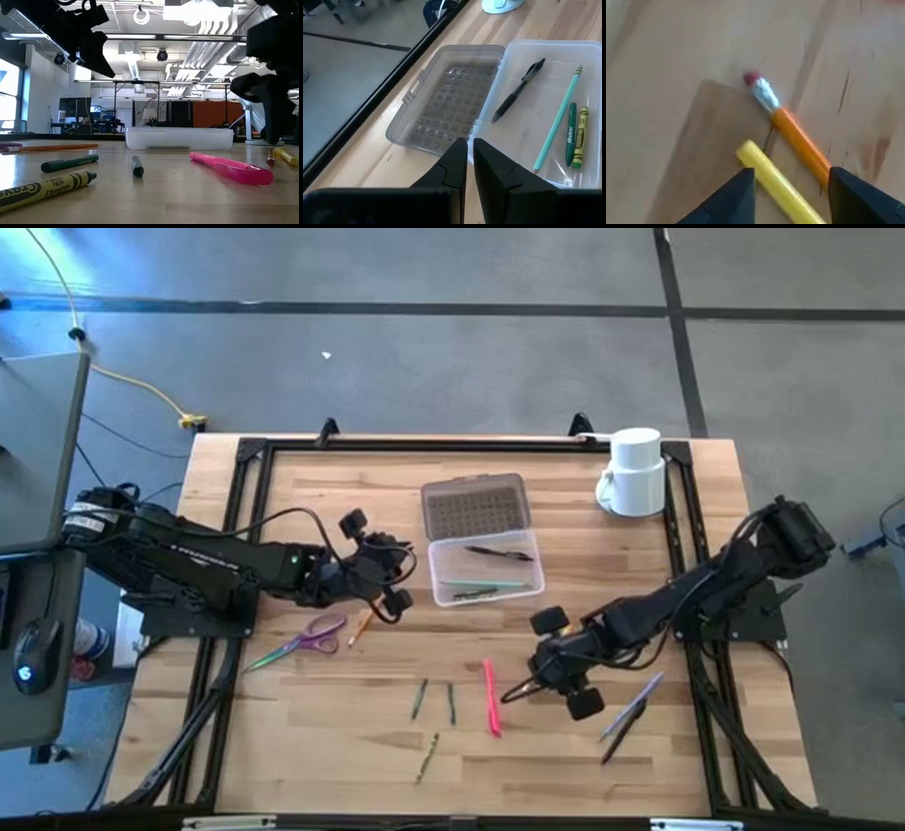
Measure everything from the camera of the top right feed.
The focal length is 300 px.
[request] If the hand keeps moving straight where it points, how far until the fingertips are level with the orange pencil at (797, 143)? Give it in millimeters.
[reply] 20 mm.
